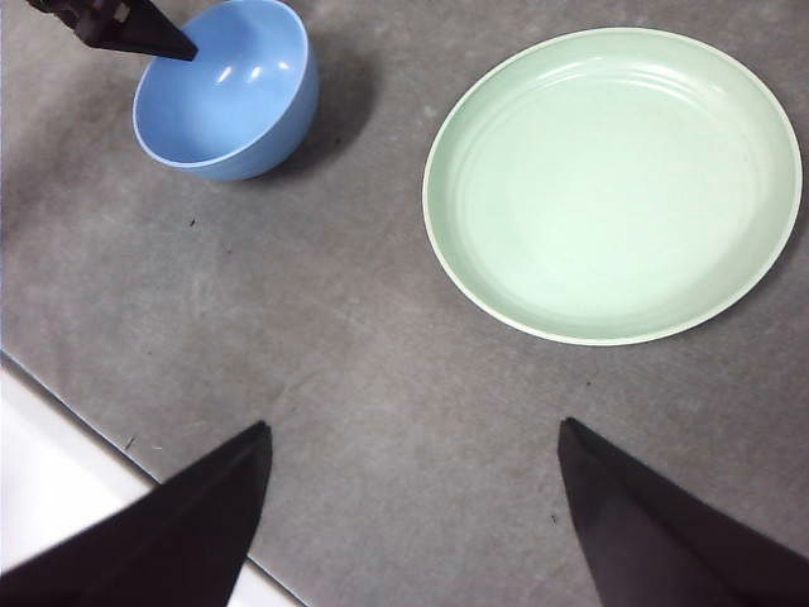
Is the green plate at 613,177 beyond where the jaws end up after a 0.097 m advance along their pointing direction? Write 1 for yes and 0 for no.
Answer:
1
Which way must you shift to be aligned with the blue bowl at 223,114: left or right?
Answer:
Left for the blue bowl at 223,114.
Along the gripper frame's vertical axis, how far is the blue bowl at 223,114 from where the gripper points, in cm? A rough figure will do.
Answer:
The gripper should go 5 cm up.
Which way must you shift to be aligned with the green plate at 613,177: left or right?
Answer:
right
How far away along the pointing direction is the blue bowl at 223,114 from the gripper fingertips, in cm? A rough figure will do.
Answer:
Roughly 34 cm ahead of the tips.
